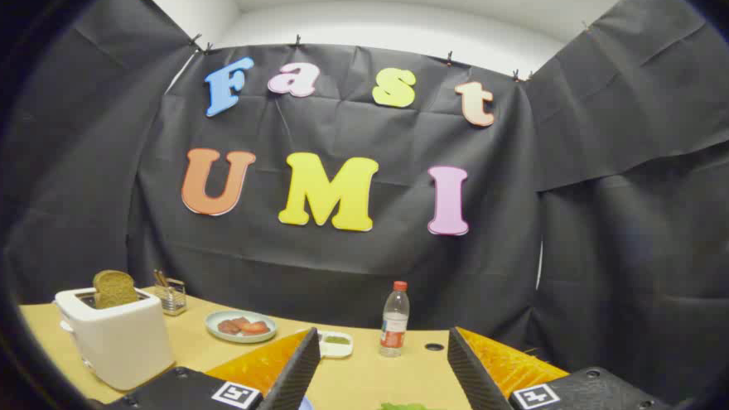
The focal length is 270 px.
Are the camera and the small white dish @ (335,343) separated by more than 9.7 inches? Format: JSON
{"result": true}
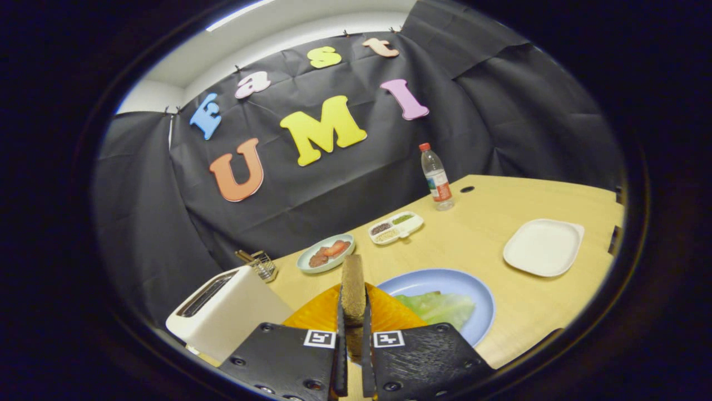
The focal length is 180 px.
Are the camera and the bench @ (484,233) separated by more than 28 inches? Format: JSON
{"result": false}
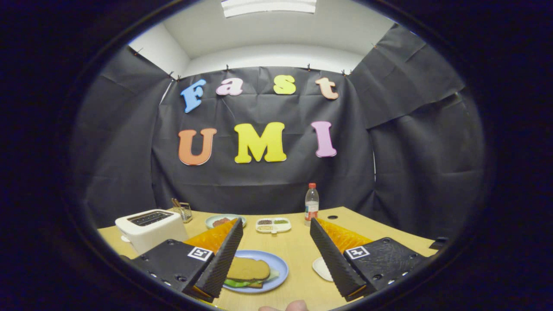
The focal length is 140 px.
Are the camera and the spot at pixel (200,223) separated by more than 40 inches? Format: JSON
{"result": false}
